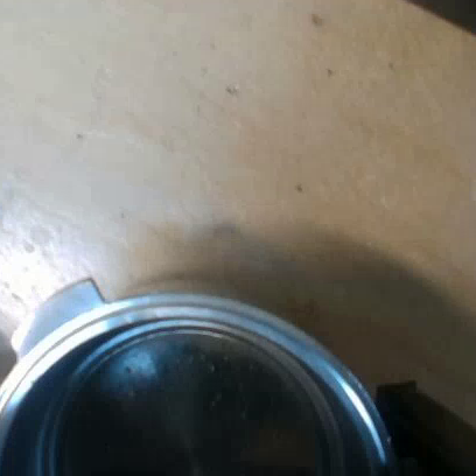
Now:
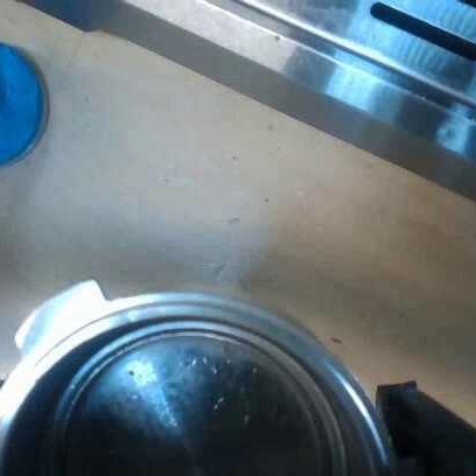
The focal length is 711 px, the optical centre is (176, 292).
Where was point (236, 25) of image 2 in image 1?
out of view
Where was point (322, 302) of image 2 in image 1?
hidden
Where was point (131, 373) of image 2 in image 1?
moved
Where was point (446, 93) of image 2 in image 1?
out of view
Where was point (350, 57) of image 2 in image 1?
out of view
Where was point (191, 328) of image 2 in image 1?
moved
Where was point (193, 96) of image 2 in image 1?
out of view
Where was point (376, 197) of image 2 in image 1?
out of view
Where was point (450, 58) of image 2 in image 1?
out of view
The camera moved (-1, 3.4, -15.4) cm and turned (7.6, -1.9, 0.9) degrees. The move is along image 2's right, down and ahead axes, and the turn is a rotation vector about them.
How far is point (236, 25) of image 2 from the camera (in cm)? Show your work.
In image 1: out of view, so can't triangulate
Estimated depth ≈ 22.6 cm
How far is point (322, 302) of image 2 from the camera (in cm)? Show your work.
In image 1: hidden, so can't triangulate
Estimated depth ≈ 27.7 cm
